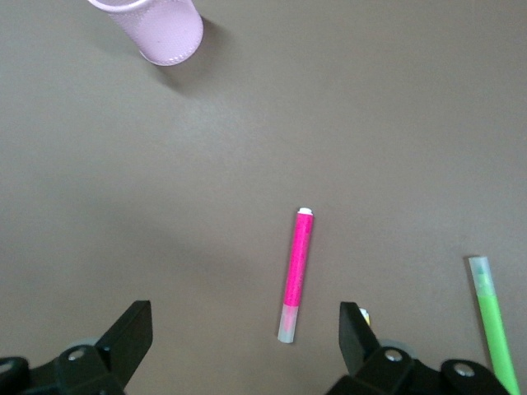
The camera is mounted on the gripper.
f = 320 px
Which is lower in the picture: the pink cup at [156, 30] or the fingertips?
The fingertips.
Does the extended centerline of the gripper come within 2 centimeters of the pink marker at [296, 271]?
No.
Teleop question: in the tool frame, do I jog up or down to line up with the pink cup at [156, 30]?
up
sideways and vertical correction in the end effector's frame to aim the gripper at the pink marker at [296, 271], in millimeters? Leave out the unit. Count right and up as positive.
40, -21
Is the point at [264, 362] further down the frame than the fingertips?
Yes.
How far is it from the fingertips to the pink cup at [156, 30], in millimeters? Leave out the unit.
283
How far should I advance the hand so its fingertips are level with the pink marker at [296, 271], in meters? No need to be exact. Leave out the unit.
0.15
